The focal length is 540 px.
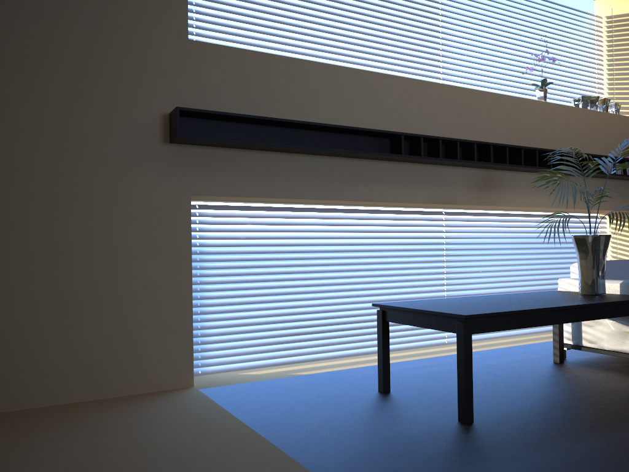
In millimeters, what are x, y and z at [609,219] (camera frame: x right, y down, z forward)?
(2127, -225, 3924)

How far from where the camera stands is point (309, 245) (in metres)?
4.82

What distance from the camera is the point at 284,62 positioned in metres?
4.35

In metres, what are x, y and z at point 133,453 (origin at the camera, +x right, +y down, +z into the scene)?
(-0.88, 0.98, 2.64)

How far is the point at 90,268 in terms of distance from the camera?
12.0 ft

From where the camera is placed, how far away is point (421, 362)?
467cm

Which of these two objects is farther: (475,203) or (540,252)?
(540,252)

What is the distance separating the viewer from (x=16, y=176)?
344 centimetres

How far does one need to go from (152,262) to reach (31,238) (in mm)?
775

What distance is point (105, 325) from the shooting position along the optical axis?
3.68 metres

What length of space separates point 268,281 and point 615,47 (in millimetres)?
5436

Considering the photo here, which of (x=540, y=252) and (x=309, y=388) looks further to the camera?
(x=540, y=252)

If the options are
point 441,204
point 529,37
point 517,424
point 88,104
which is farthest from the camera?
point 529,37

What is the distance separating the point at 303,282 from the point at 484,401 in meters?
1.94

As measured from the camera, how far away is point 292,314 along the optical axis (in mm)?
4736

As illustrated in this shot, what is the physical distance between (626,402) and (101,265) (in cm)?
349

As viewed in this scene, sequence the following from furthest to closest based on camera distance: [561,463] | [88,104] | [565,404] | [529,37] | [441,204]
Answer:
1. [529,37]
2. [441,204]
3. [88,104]
4. [565,404]
5. [561,463]

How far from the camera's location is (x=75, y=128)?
361cm

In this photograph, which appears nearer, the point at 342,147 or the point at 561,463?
the point at 561,463

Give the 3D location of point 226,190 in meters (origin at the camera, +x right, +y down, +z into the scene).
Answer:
(-0.66, -0.45, 4.11)

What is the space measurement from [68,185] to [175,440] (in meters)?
1.85

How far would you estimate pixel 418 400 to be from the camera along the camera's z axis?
350 cm

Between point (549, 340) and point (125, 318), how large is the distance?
14.0 ft
